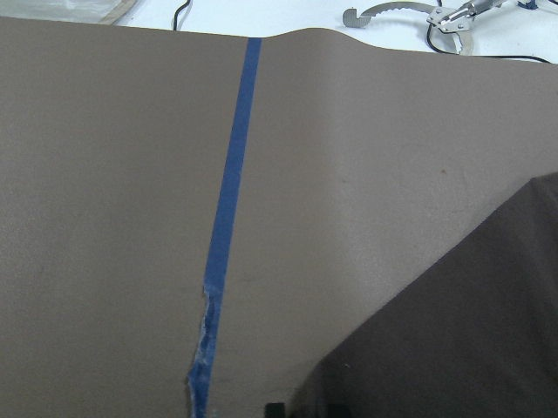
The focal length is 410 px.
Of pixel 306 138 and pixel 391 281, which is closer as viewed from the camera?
pixel 391 281

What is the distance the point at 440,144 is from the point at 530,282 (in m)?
0.094

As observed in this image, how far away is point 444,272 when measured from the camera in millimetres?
200

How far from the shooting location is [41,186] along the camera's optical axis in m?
0.218

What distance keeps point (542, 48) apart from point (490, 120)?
13.11 inches

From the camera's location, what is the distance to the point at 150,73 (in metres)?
0.274

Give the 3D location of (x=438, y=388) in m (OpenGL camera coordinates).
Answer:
(0.067, -0.074, -0.169)

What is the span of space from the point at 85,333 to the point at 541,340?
20.3 centimetres

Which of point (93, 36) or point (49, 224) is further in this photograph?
point (93, 36)

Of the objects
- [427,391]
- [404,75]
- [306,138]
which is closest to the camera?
[427,391]

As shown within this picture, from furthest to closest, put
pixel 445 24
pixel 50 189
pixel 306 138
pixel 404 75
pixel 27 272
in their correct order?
1. pixel 445 24
2. pixel 404 75
3. pixel 306 138
4. pixel 50 189
5. pixel 27 272

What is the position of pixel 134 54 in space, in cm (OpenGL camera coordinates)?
(-10.2, 11.1, -28.5)

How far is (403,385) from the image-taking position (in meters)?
0.169

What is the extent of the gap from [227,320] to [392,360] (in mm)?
74

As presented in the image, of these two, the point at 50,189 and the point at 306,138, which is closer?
the point at 50,189

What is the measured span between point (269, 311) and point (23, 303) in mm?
111

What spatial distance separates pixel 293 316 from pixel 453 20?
0.456 meters

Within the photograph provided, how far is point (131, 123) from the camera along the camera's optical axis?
0.247 m

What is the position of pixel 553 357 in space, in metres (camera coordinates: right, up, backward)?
(0.121, -0.065, -0.179)

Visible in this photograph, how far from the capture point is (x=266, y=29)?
493mm

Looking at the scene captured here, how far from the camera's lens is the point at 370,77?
0.282m

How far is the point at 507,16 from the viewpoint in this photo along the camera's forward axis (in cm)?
53.6

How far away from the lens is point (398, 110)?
265 mm
